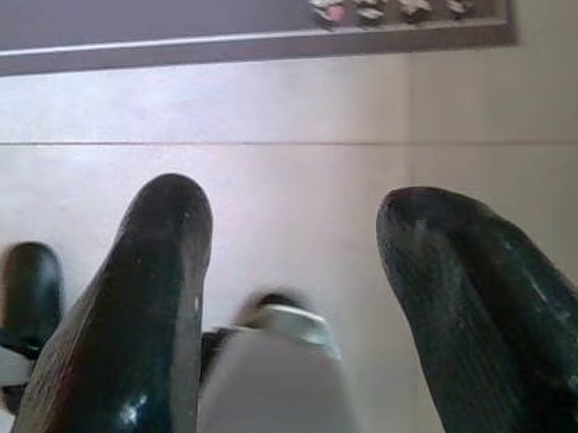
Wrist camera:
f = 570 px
Q: Work out whether the surface at [45, 195] or the surface at [421, 259] is the more distant one.
A: surface at [45, 195]
Q: What distance separates the surface at [50, 166] from the camera in mm?
A: 630
Q: I'd like to know the distance between the surface at [293, 130] and the surface at [92, 149]. [mm]
A: 232
Q: Who is nearer to the camera, the surface at [92, 149] or the surface at [548, 326]?
A: surface at [548, 326]
Q: Please determine how far apart the surface at [548, 326] and the surface at [230, 78] are. [mm]
A: 605
Q: From where this photo was taken, how far away is the surface at [293, 130] in mm?
A: 636
Q: distance from the surface at [421, 259] to the surface at [50, 166] in mm?
A: 622
